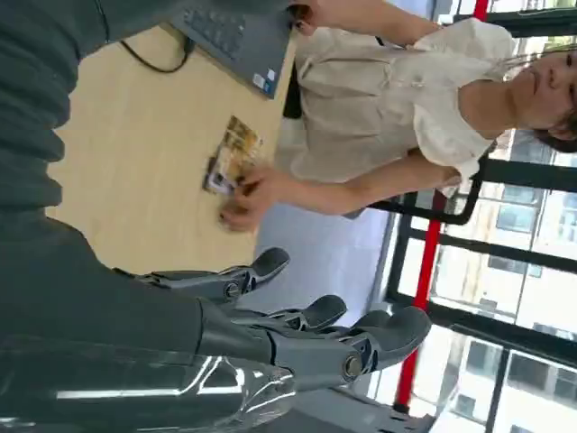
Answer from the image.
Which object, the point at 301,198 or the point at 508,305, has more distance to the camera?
The point at 508,305.
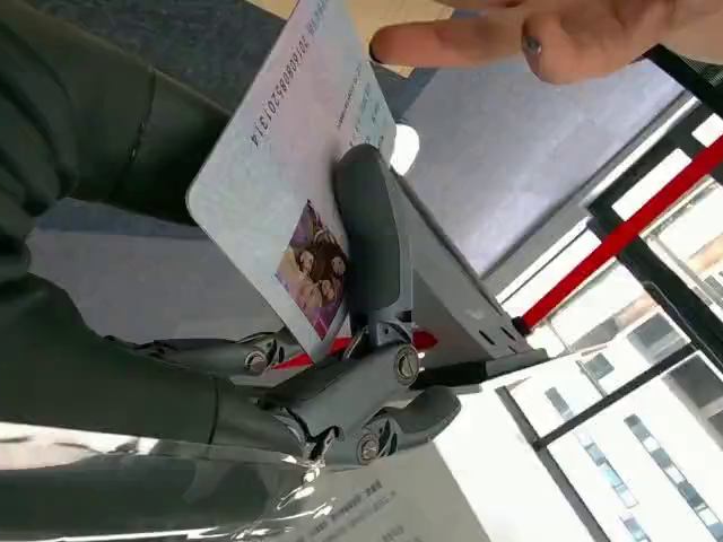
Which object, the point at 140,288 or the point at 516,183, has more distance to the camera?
The point at 516,183.
